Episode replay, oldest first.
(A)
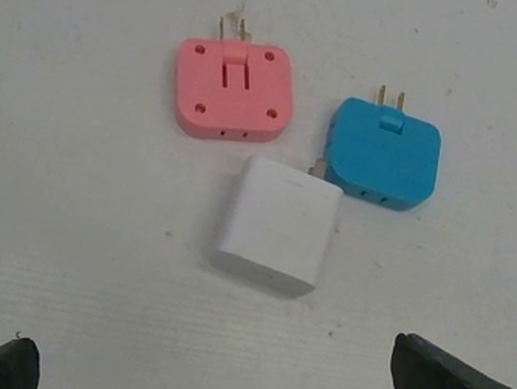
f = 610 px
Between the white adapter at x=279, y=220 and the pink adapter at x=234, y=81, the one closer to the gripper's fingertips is the white adapter.
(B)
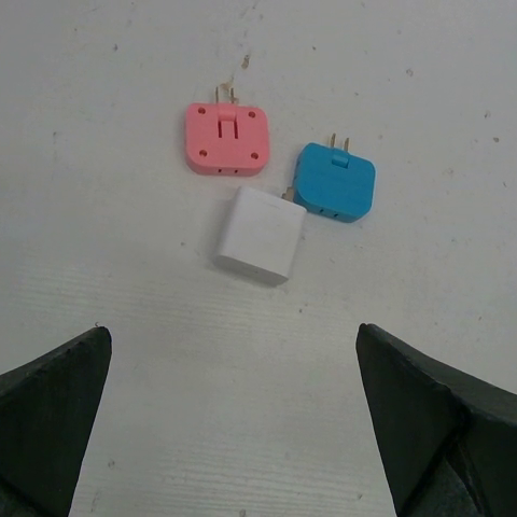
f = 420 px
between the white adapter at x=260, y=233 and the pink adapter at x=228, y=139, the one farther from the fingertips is the pink adapter.
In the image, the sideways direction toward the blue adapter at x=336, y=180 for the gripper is right.
